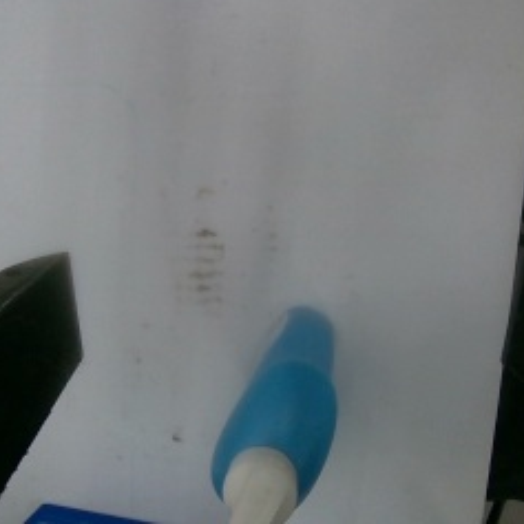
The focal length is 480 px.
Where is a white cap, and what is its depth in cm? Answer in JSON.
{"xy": [262, 483], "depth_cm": 20.3}
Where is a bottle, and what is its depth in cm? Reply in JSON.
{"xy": [273, 443], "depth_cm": 21.9}
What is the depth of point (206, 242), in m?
0.392
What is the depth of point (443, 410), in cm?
37.9
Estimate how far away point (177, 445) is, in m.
0.418
